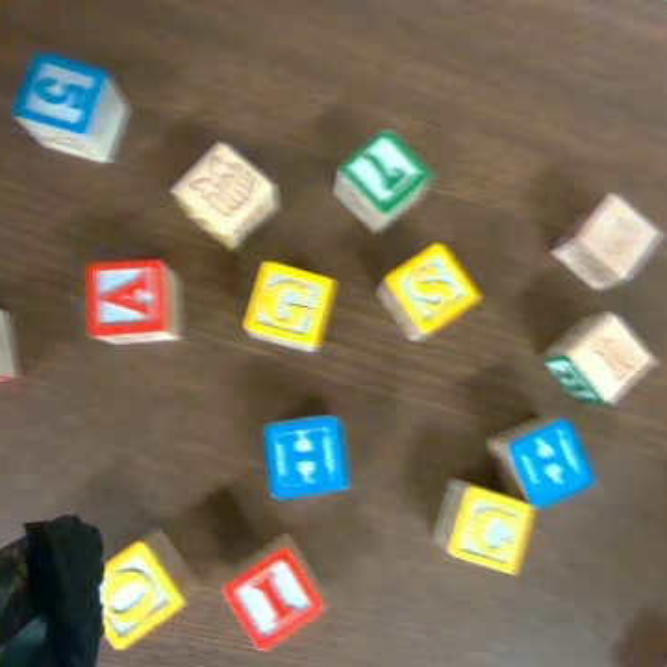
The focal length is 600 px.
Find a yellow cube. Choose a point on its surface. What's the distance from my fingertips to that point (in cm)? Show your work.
Where the fingertips would meet: pixel (390, 548), depth: about 9.5 cm
Yellow cube: pixel (288, 315), depth: about 25.4 cm
Ahead = object depth - fingertip depth = 25.4 - 9.5 = 15.9 cm
Right of the fingertips: about -4.5 cm
Down from the fingertips: about -4.2 cm
Straight-line distance = sqrt(ahead^2 + right^2 + down^2) = sqrt(15.9^2 + (-4.5)^2 + (-4.2)^2) = 17.0 cm
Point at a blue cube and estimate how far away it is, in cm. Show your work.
Pixel: (304, 441)
Opposite edges: (301, 418), (311, 495)
Apparent size = sqrt((311 - 301)^2 + (495 - 418)^2) = 78 px
Real size: about 3.2 cm
Distance from the camera = focal length * real size / apparent size = 600 * 3.2 / 78 = 24.6 cm
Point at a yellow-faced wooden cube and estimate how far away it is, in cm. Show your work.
Pixel: (484, 519)
Opposite edges: (439, 513), (527, 541)
Apparent size = sqrt((527 - 439)^2 + (541 - 513)^2) = 92 px
Real size: about 4.0 cm
Distance from the camera = focal length * real size / apparent size = 600 * 4.0 / 92 = 26.1 cm
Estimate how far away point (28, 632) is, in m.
0.076
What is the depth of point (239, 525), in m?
0.270
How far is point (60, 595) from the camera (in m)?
0.082
